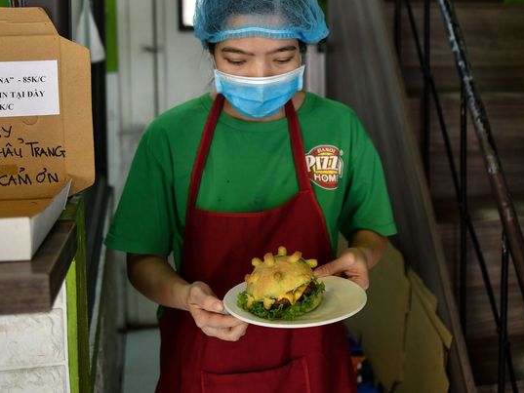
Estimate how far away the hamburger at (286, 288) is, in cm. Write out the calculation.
Edges: (240, 292), (323, 291)
Real size ≈ 15.9 cm
Size in the image = √((323 − 240)² + (292 − 291)²) = 83 px
Focal length ≈ 720 px
Distance = focal length × real size ÷ size in the image = 720 × 15.9 ÷ 83 = 137.9 cm
